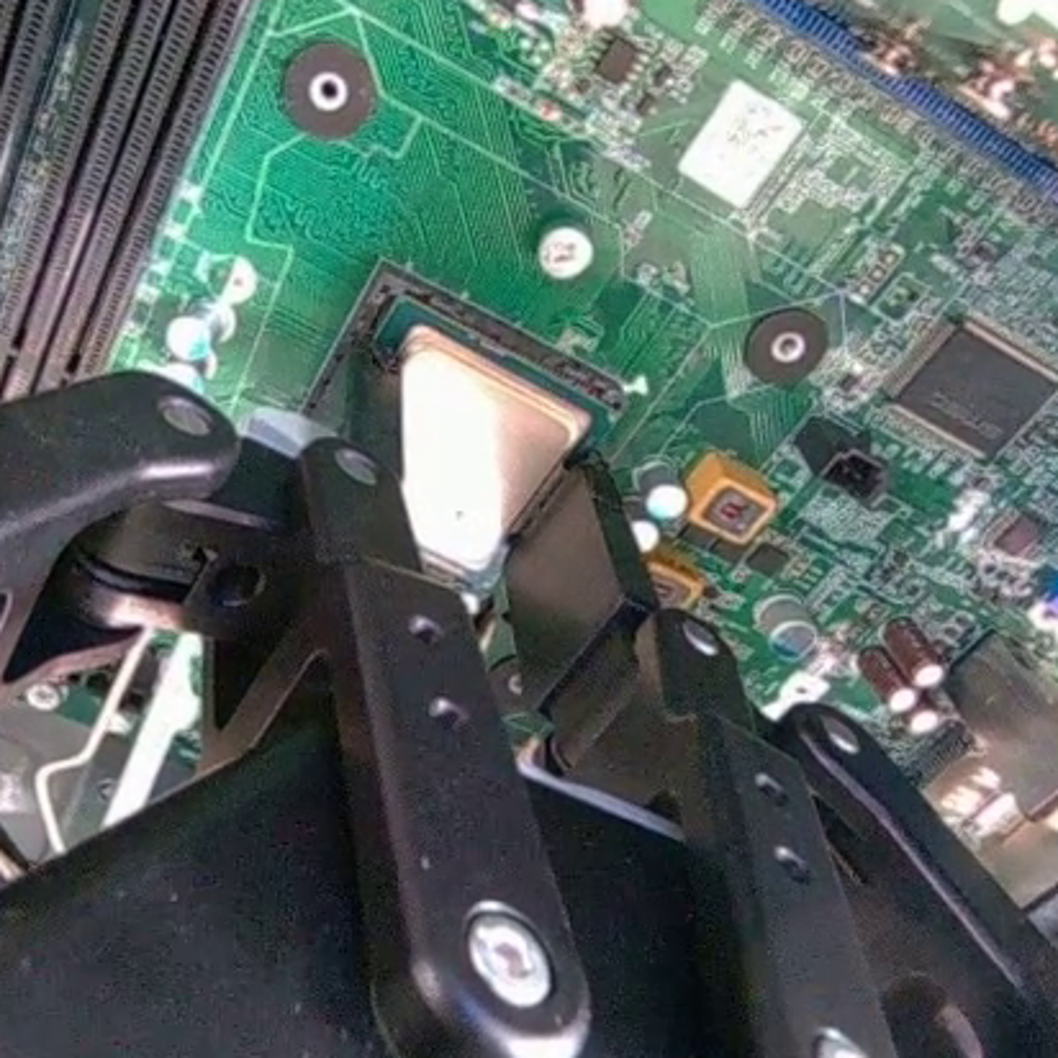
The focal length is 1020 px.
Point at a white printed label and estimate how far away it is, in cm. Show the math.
Location: (748, 134)
Edge pixels: (707, 124), (774, 167)
Size in pixels = sqrt((774 - 707)^2 + (167 - 124)^2) = 80 px
Physical size ≈ 1.1 cm
Depth = focal length * physical size / size in pixels = 1020 * 1.1 / 80 = 14.0 cm
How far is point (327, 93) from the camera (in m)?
0.131
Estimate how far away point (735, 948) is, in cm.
7.7
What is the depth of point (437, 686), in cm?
8.4
